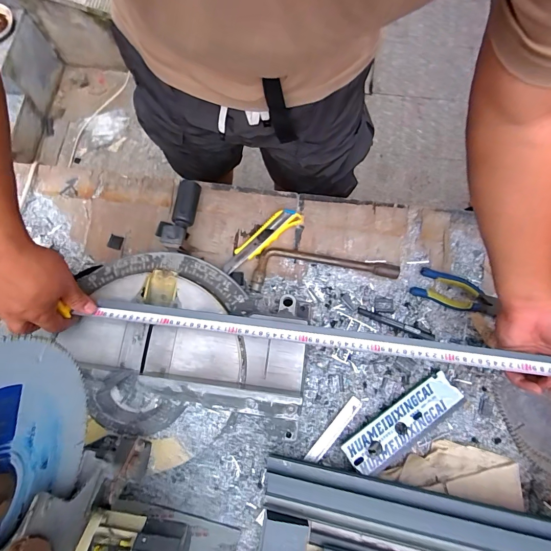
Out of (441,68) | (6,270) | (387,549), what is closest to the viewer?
(6,270)

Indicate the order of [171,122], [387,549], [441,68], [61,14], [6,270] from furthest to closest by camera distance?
1. [441,68]
2. [61,14]
3. [171,122]
4. [387,549]
5. [6,270]

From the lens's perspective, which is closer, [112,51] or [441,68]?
[112,51]

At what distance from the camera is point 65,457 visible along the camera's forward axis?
0.342 metres

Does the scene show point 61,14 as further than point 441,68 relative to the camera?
No

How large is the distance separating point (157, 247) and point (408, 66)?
1.628 m

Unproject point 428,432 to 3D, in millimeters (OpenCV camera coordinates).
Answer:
(253, 261, 558)

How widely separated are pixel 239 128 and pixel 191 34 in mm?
245

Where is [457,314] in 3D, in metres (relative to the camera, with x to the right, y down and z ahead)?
(0.322, 0.069, 0.595)

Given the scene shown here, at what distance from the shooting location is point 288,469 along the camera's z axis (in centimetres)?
50.8

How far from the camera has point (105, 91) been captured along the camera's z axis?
1529 millimetres

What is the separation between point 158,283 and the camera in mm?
545

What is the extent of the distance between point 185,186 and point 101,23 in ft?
3.710

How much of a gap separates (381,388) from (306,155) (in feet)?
1.535

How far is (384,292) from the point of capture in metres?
0.605

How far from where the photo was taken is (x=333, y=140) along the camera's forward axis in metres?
0.662

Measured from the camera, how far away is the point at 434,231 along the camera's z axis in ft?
2.029

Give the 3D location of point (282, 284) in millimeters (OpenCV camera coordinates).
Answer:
(12, 17, 599)

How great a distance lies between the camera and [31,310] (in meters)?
0.417

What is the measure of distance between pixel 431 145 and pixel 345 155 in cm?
88.0

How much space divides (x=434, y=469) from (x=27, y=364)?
0.583m

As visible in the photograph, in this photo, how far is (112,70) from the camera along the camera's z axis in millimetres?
1574

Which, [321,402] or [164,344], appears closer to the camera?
[164,344]
